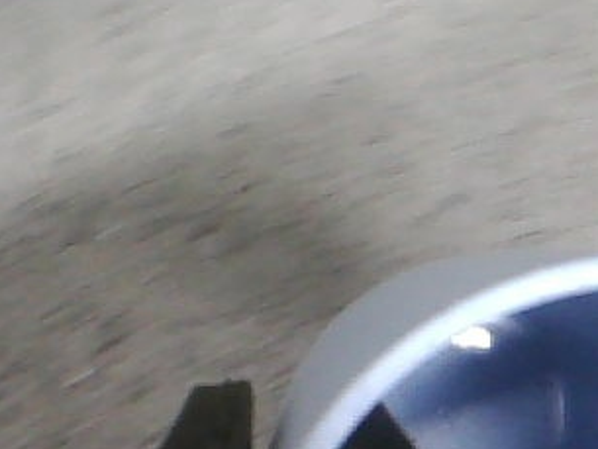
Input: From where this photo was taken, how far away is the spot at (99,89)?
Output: 22.7 centimeters.
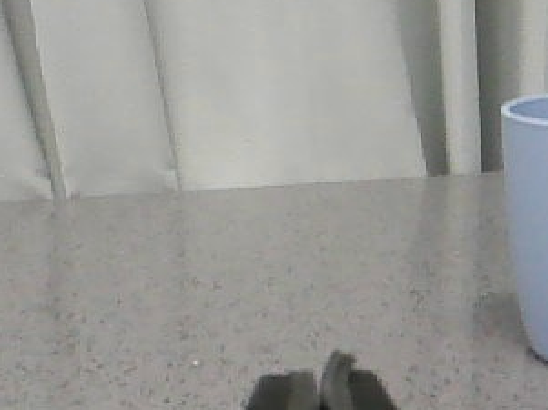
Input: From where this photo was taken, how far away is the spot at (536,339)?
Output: 37.7 centimeters.
